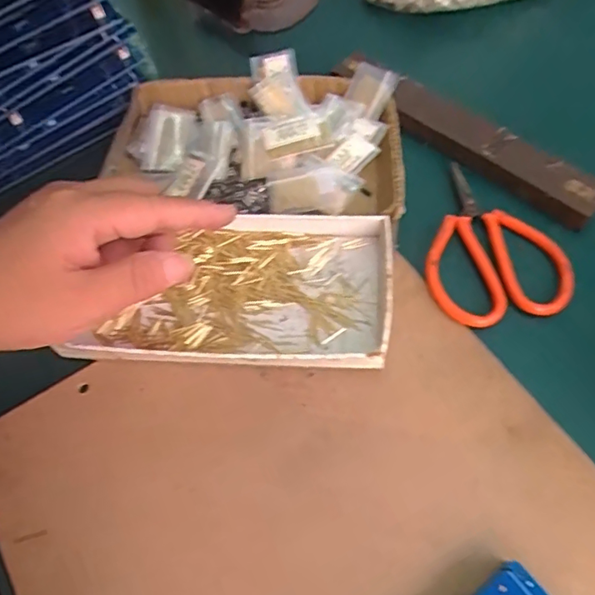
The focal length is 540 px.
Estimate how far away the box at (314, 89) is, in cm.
36.1
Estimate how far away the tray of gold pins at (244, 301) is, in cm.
31.2
